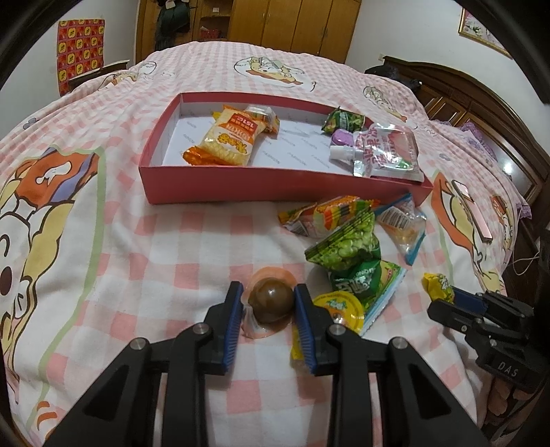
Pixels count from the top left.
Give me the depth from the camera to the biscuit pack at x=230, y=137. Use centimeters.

15.0

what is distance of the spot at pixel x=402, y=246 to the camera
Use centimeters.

15.5

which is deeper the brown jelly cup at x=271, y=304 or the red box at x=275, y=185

red box

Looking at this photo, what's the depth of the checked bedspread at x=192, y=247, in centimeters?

12.6

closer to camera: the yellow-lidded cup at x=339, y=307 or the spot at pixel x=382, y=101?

yellow-lidded cup at x=339, y=307

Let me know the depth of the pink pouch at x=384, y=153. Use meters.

0.175

